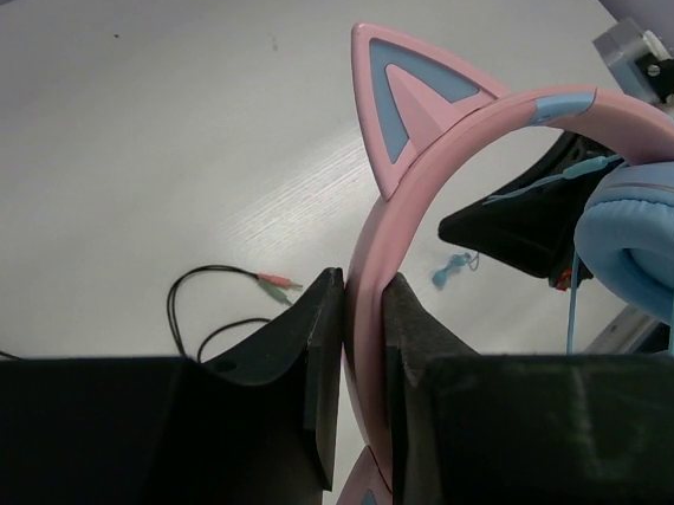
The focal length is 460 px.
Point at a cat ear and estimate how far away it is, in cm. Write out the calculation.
Location: (416, 90)
Endpoints: (352, 38), (439, 136)
Apparent span = √((439 − 352)² + (136 − 38)²) = 131 px
True span ≈ 3.8 cm
Distance from the camera = focal length × true span / apparent span = 460 × 3.8 / 131 = 13.3 cm
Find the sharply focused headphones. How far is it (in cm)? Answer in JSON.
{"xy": [429, 109], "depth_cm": 13.7}
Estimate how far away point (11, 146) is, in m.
0.458
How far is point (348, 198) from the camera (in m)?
0.519
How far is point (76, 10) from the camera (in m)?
0.509
